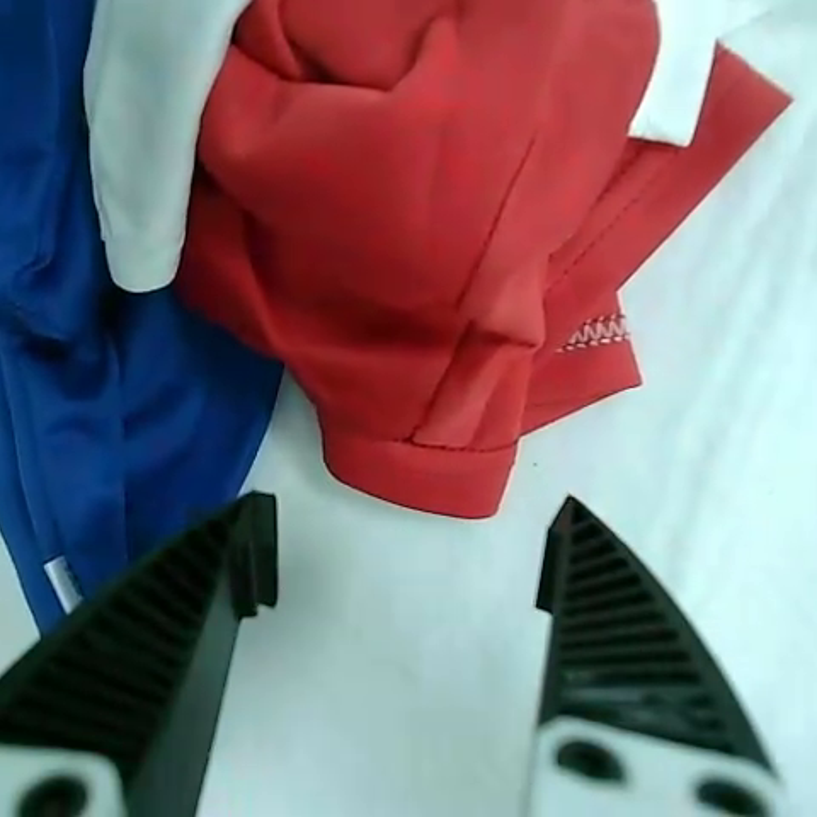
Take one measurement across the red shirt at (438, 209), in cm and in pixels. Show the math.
Actual span ≈ 9.9 cm
Edge pixels: (213, 90), (618, 305)
Span in pixels = √((618 − 213)² + (305 − 90)²) = 459 px
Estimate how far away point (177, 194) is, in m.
0.159
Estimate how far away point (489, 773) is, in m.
0.196
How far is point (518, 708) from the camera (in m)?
0.193
